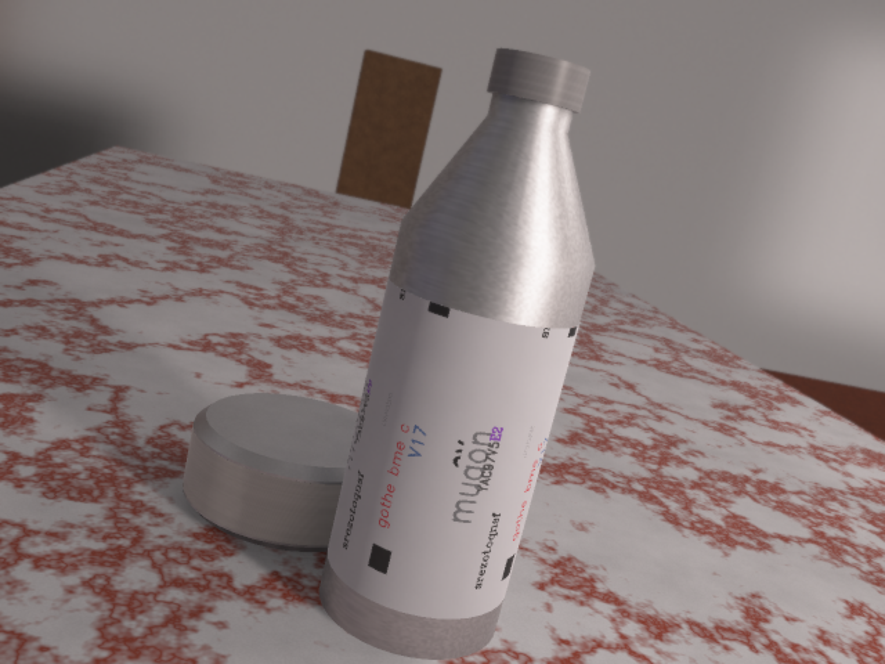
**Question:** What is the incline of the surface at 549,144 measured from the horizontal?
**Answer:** 63°

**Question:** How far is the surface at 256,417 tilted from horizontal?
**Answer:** 0°

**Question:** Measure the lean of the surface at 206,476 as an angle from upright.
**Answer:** 0°

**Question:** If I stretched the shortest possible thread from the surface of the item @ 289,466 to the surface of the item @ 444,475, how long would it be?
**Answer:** 0.005 metres

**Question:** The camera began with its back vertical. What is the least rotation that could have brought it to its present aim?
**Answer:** 13°

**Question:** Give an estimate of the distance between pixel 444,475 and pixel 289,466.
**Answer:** 0.078 metres

